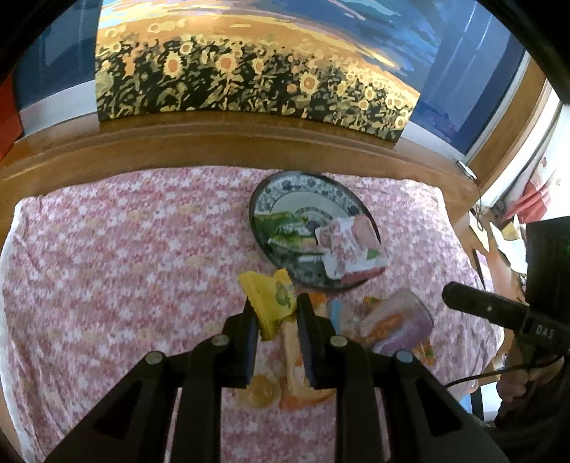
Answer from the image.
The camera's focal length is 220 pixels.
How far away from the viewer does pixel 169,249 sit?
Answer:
202mm.
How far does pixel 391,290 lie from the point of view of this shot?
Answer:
246mm.
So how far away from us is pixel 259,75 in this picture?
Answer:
210mm.
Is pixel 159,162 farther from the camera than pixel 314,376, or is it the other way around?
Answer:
Pixel 159,162.
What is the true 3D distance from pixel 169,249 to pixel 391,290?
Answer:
265mm.
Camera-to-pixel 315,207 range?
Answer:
287mm.
